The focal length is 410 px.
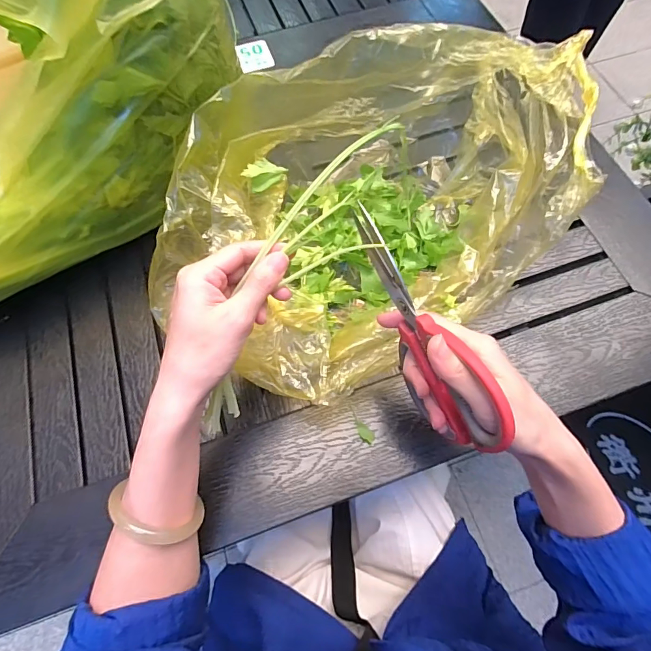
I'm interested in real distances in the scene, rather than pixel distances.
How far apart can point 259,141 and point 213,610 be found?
590mm

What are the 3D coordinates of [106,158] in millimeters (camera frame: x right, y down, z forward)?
(-198, -152, 370)

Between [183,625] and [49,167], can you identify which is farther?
[49,167]

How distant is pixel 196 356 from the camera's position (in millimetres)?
261

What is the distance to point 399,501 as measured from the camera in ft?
1.86

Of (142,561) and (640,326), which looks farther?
(640,326)

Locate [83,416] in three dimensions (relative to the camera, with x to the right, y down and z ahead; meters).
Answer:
(-0.230, 0.086, 0.399)

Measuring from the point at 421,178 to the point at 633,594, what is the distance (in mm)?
425

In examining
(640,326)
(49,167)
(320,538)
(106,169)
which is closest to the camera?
(49,167)

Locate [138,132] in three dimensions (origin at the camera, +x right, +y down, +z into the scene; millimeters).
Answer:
(-166, -172, 363)

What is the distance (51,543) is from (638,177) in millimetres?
809

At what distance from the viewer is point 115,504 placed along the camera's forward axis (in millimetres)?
294

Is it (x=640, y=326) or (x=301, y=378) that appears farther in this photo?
(x=640, y=326)

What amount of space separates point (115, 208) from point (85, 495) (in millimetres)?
268

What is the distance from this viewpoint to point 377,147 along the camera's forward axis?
0.49m

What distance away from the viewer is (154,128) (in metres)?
0.37

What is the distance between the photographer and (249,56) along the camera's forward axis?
57.9 cm

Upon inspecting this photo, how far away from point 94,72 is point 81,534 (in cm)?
37.6

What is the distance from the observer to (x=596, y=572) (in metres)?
0.29

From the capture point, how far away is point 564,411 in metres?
0.39

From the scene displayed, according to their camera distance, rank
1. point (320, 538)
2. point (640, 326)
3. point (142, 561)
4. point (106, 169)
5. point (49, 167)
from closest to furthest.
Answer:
point (142, 561)
point (49, 167)
point (106, 169)
point (640, 326)
point (320, 538)

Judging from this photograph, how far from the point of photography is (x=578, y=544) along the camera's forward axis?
0.30 m

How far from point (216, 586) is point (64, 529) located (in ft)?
1.02
